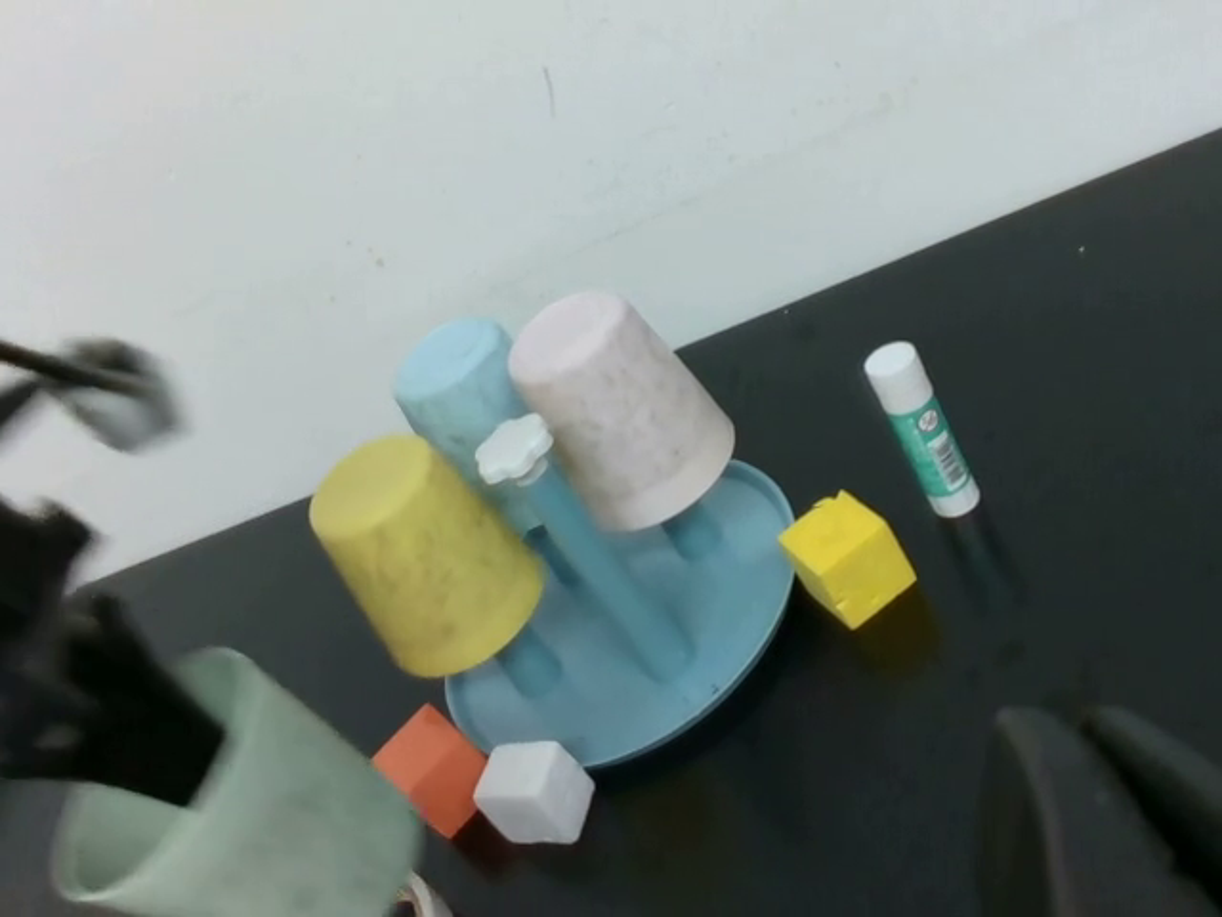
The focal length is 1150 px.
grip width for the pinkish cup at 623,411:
5.6 cm
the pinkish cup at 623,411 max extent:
8.7 cm
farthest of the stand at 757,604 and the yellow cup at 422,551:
The stand
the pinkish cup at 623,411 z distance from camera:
39.7 cm
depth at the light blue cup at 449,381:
42.4 cm
